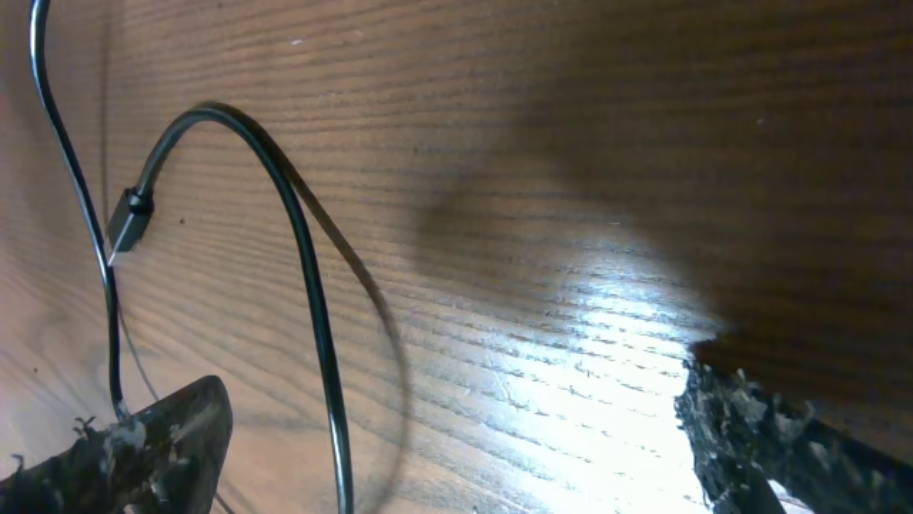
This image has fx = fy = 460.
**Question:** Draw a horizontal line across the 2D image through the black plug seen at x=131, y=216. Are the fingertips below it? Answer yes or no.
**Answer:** yes

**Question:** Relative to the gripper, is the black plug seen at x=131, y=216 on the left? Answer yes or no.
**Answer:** yes

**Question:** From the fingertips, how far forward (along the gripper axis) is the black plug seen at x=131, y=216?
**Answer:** about 11.2 cm

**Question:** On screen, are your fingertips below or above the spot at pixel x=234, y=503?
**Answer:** above

